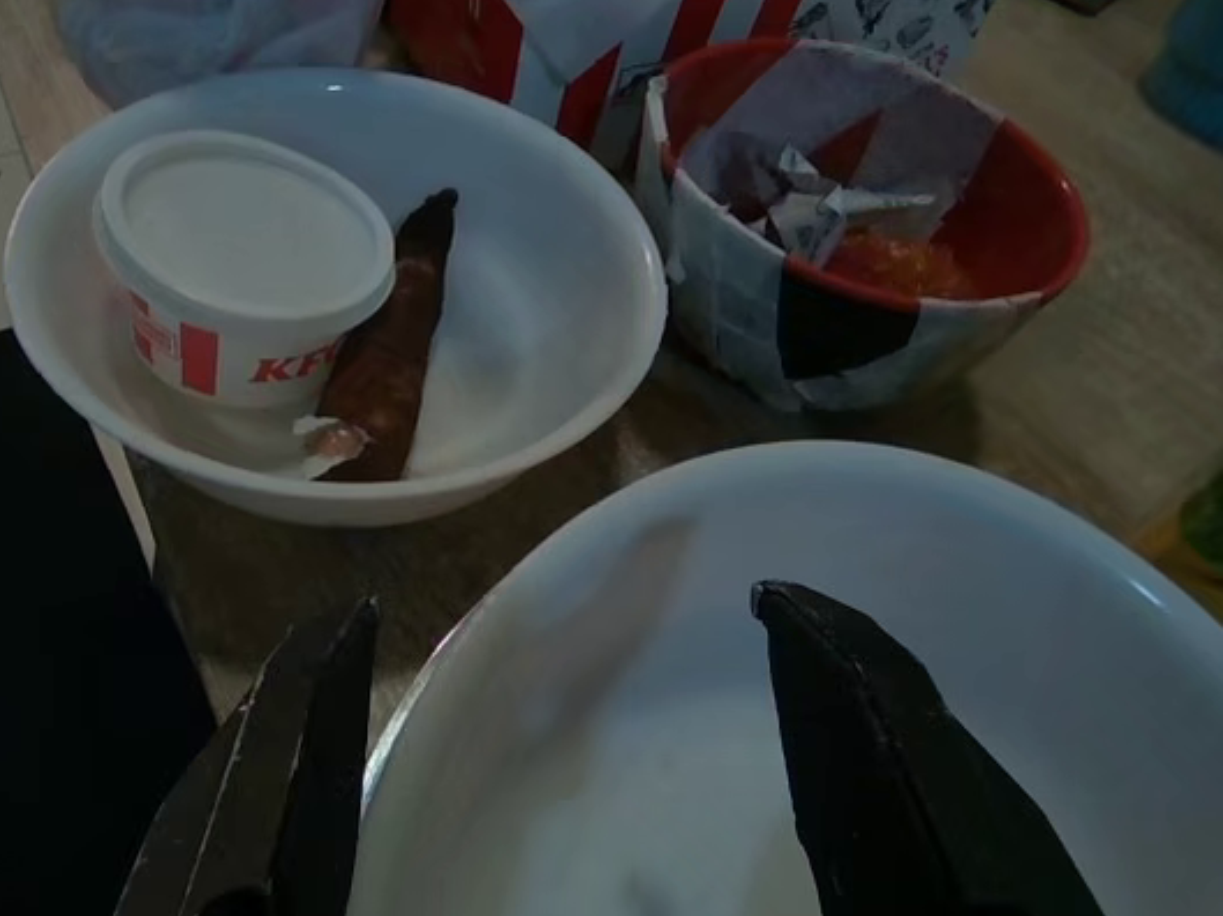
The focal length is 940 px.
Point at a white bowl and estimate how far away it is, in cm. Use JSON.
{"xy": [521, 297], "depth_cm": 25.2}
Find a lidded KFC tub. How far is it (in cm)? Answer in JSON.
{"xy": [241, 250], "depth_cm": 20.3}
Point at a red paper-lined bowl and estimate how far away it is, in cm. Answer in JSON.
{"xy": [944, 216], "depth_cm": 28.2}
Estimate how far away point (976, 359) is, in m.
0.23
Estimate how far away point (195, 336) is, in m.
0.20
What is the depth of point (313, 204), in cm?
21.8
